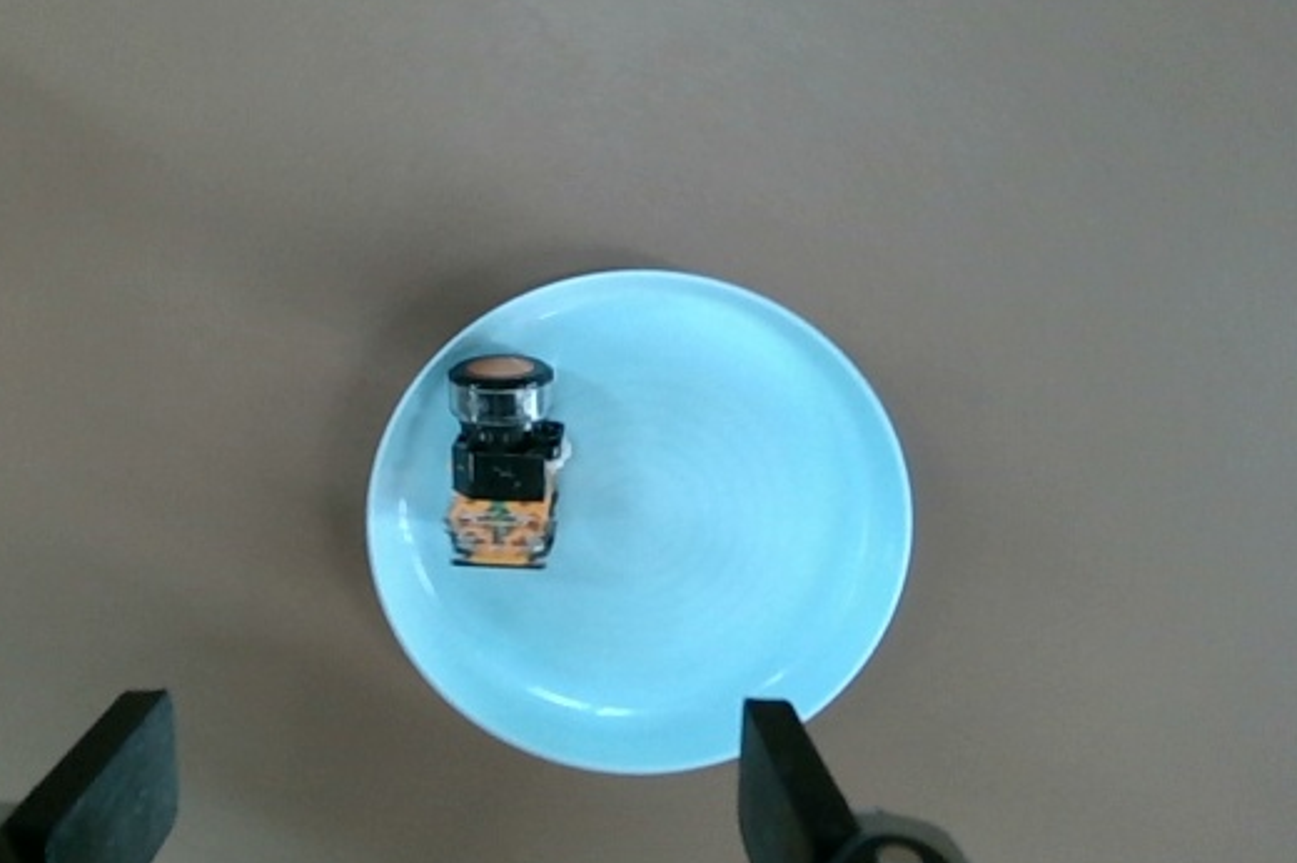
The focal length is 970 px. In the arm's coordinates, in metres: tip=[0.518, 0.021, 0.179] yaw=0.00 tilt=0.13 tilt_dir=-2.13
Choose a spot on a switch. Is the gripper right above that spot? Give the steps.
Switch: at (502, 465)
Going straight down, the gripper lands at: (522, 453)
Offset right in the picture: about -0.006 m
Offset up in the picture: about -0.004 m
Picture right, in the arm's axes = (cos(yaw), sin(yaw)) = (cos(0.00), sin(0.00)) = (1.000, 0.000)
Picture up, in the arm's axes = (-sin(yaw), cos(yaw)) = (0.000, 1.000)
Move = offset right * picture right + offset up * picture up = -0.006 * (1.000, 0.000) + (-0.004) * (0.000, 1.000) = (-0.006, -0.004) m
New position = tip + move = (0.518, 0.021) + (-0.006, -0.004) = (0.512, 0.017) m
Distance to move = sqrt((-0.006)^2 + (-0.004)^2) = 0.007 m
Lined up (within 0.02 m)? 0.007 < 0.02, so yes
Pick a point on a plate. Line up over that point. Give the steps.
Plate: at (724, 567)
Going straight down, the gripper lands at: (522, 453)
Offset right in the picture: about 0.070 m
Offset up in the picture: about -0.053 m
Picture right, in the arm's axes = (cos(yaw), sin(yaw)) = (cos(0.00), sin(0.00)) = (1.000, 0.000)
Picture up, in the arm's axes = (-sin(yaw), cos(yaw)) = (0.000, 1.000)
Move = offset right * picture right + offset up * picture up = 0.070 * (1.000, 0.000) + (-0.053) * (0.000, 1.000) = (0.070, -0.053) m
New position = tip + move = (0.518, 0.021) + (0.070, -0.053) = (0.588, -0.032) m
Distance to move = sqrt(0.070^2 + (-0.053)^2) = 0.088 m
Lined up before moving (within 0.02 m)? 0.088 >= 0.02, so no
